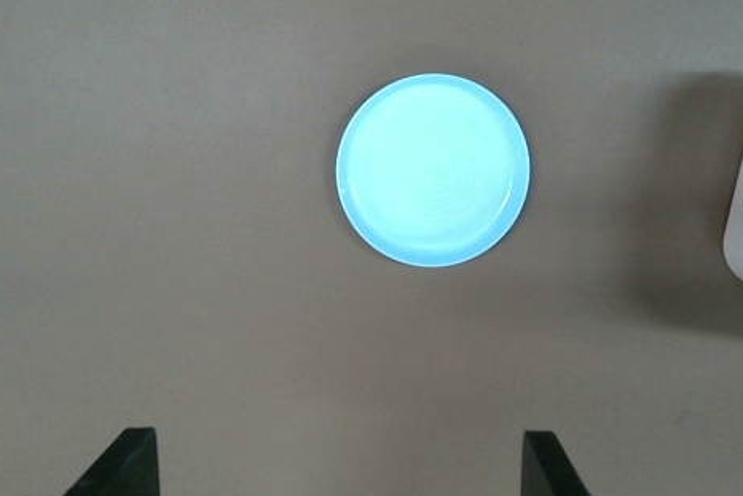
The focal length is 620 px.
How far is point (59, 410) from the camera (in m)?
0.670
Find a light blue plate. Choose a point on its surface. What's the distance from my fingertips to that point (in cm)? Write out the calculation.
Where the fingertips would meet: at (339, 465), depth ≈ 16.4 cm
Light blue plate: at (431, 153), depth ≈ 60.5 cm
Ahead = object depth − fingertip depth = 60.5 − 16.4 = 44.1 cm
Right of the fingertips ≈ 6.2 cm
Down from the fingertips ≈ -13.8 cm
Distance = √(ahead² + right² + down²) = √(44.1² + 6.2² + (-13.8)²) = 46.6 cm
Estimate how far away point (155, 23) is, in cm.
59.6
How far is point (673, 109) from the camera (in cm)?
59.6
